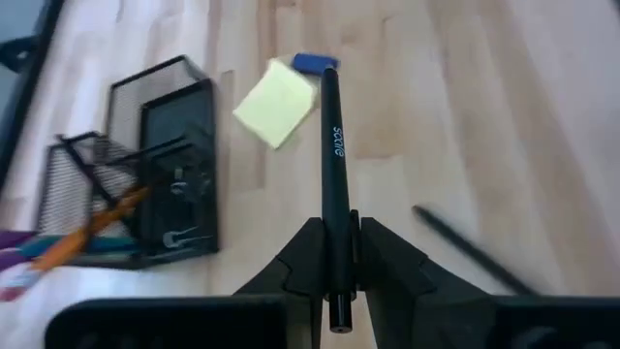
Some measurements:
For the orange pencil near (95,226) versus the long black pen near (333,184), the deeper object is the orange pencil.
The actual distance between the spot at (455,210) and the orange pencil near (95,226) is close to 28.0 cm.
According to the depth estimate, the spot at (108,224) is 25.5 cm from the camera.
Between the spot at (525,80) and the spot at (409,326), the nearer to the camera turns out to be the spot at (409,326).
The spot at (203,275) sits 29.5 cm from the camera.
